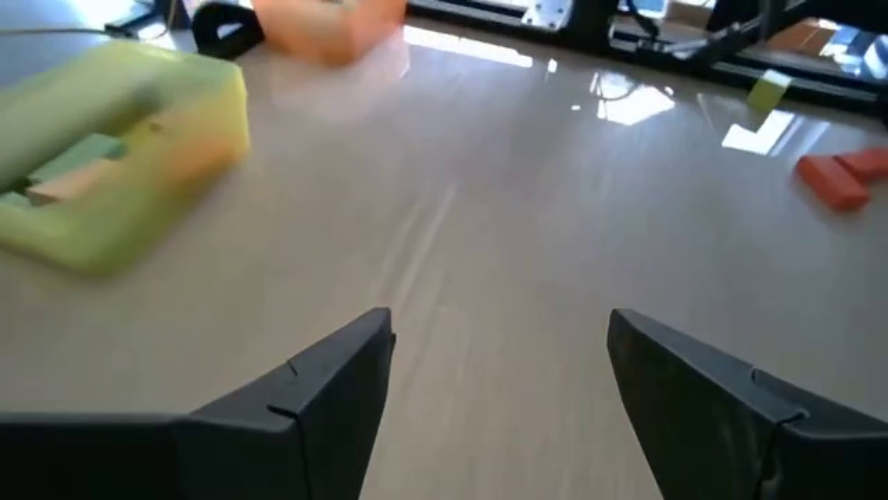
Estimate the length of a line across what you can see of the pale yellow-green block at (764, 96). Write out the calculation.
Actual size ≈ 4.8 cm
Endpoints: (757, 110), (779, 72)
Apparent size = √((779 - 757)² + (110 - 72)²) = 44 px
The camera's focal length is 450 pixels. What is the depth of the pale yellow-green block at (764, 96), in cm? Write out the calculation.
Depth = focal length × actual size / apparent size = 450 × 4.8 / 44 = 49.1 cm
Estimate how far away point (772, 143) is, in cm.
46.2
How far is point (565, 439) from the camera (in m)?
0.24
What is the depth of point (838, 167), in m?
0.42
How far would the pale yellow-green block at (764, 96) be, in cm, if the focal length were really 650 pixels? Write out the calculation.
Depth = focal length × actual size / apparent size = 650 × 4.8 / 44 = 70.9 cm
